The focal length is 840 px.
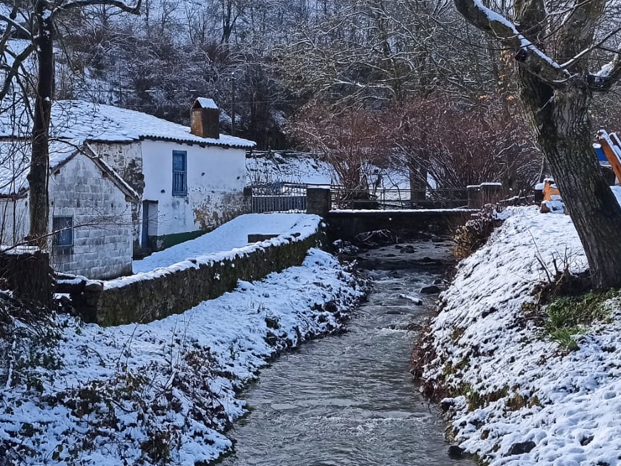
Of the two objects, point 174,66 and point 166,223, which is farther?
point 174,66

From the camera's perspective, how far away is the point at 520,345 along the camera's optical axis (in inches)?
412

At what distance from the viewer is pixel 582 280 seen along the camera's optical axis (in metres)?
11.1

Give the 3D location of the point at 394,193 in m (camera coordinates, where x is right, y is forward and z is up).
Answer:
(3.68, 37.92, 1.78)

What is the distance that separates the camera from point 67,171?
1845 centimetres

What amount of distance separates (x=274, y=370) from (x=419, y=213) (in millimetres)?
16818

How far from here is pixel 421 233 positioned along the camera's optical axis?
28603mm

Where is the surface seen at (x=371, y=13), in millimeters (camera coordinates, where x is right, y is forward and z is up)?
(2754, 38297, 10035)

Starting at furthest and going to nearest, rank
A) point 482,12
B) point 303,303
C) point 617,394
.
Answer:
point 303,303, point 482,12, point 617,394

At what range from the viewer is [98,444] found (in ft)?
27.1

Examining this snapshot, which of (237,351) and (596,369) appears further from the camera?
(237,351)

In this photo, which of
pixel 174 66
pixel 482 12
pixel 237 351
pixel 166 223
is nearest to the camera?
pixel 482 12

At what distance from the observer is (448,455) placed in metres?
8.95

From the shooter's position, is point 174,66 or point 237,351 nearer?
point 237,351

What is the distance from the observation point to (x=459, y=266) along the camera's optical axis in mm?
19136

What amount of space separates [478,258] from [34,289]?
10.2 m

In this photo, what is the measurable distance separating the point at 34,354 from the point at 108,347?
49.4 inches

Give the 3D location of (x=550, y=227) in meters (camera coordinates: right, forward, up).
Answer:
(4.33, 15.70, 0.12)

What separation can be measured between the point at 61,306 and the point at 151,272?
2325 millimetres

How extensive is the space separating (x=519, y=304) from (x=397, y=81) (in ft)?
86.3

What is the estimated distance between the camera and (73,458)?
794 cm

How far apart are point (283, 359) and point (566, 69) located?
21.9 ft

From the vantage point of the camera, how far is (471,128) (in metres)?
32.7
